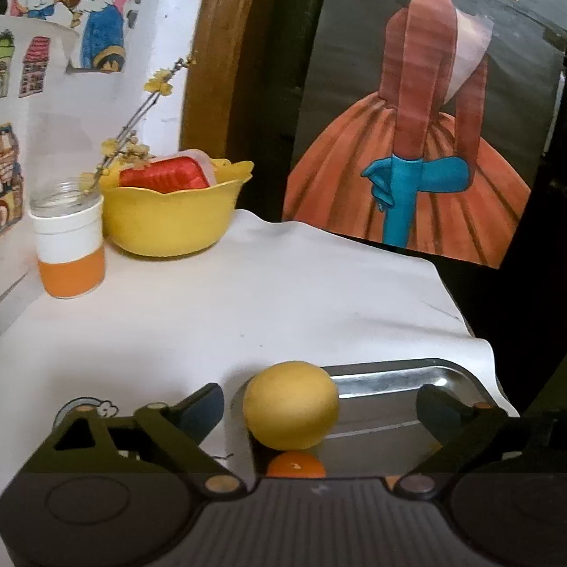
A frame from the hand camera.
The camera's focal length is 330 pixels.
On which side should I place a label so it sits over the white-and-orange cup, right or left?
left
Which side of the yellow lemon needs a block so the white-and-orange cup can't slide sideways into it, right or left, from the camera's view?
left
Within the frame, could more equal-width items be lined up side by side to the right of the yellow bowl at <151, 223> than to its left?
yes
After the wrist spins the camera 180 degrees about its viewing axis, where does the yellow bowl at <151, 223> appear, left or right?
right
